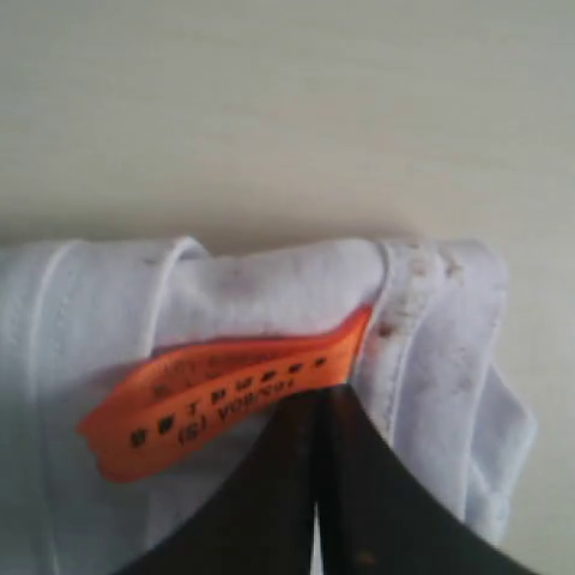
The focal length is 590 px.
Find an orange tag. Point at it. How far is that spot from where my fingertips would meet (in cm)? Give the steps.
Where the fingertips would meet: at (313, 421), depth ≈ 12.0 cm
Orange tag: at (216, 403), depth ≈ 9.8 cm
Forward = object depth − fingertip depth = 9.8 − 12.0 = -2.2 cm
Right of the fingertips ≈ -1.6 cm
Down from the fingertips ≈ -0.9 cm
Distance = √(forward² + right² + down²) = √((-2.2)² + (-1.6)² + (-0.9)²) = 2.9 cm
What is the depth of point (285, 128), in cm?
12.6
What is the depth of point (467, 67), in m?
0.13
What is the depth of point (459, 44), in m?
0.13
